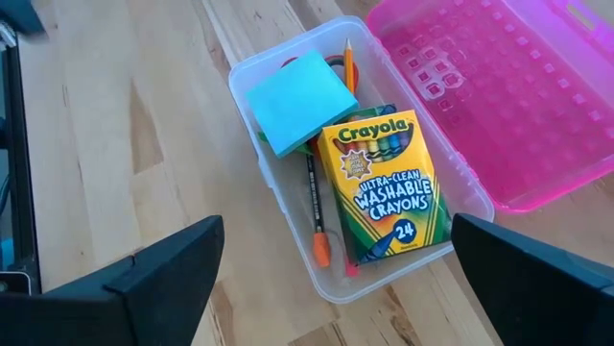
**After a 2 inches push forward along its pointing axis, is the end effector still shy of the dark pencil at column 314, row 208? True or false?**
True

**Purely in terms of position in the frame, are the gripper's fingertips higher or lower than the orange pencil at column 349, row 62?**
Lower

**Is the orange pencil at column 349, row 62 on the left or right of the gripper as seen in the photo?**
right

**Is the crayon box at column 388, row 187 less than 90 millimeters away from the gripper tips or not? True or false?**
False

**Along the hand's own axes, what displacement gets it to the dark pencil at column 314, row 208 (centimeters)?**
0.9 left, 6.0 down, 13.4 forward

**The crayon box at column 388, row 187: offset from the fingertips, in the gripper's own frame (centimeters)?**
4.1 right, 2.7 down, 10.0 forward

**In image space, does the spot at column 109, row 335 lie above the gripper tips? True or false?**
False

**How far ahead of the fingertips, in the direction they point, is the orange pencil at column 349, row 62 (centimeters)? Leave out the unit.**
19.0

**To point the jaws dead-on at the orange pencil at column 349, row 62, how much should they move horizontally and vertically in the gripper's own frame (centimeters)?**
2.2 right, 5.1 up

